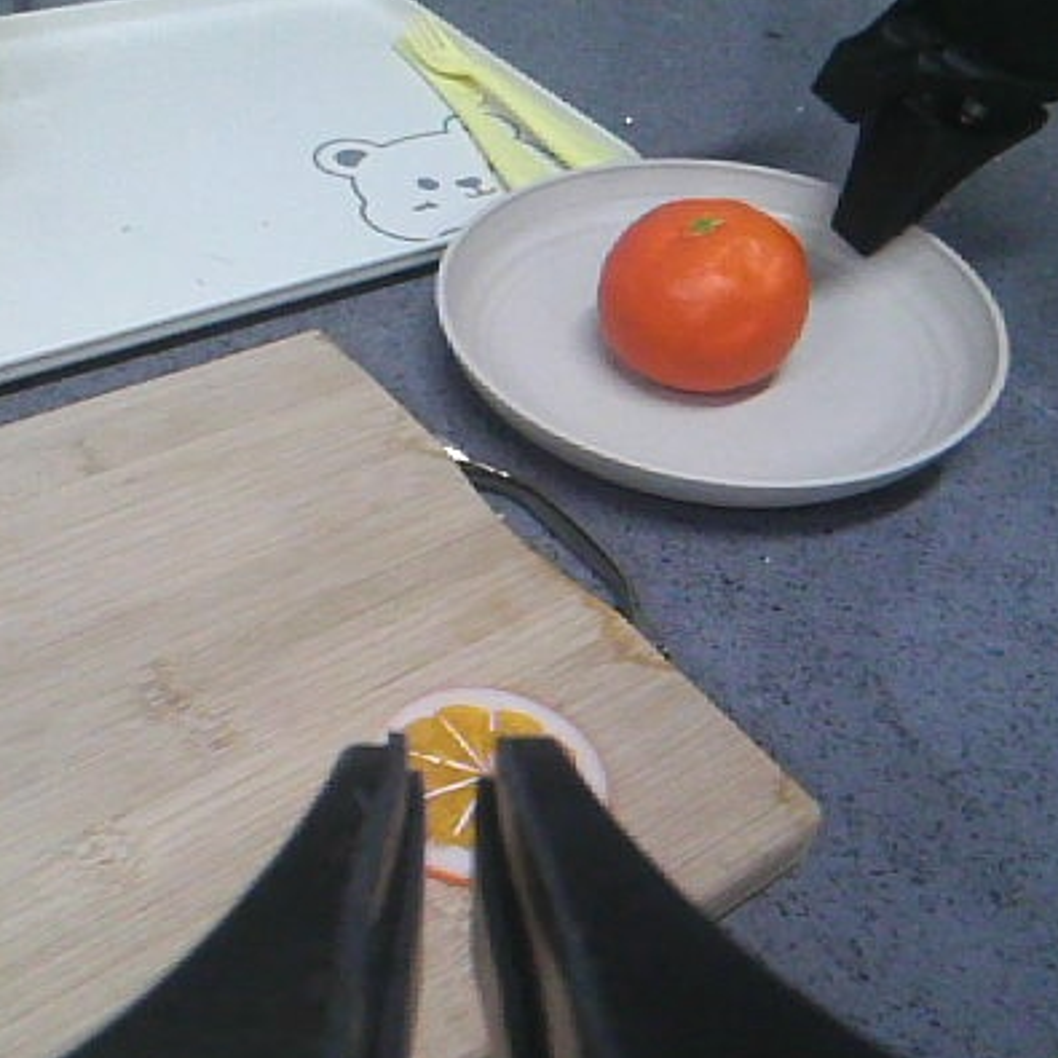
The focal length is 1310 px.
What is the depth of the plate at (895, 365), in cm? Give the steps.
Physical size: about 19.4 cm
Edge pixels: (445, 333), (1005, 333)
Size in pixels = 1005 - 445 = 560 px
Distance = focal length * physical size / size in pixels = 1310 * 19.4 / 560 = 45.4 cm
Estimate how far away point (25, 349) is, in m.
0.45
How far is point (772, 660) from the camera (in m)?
0.38
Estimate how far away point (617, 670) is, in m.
0.35
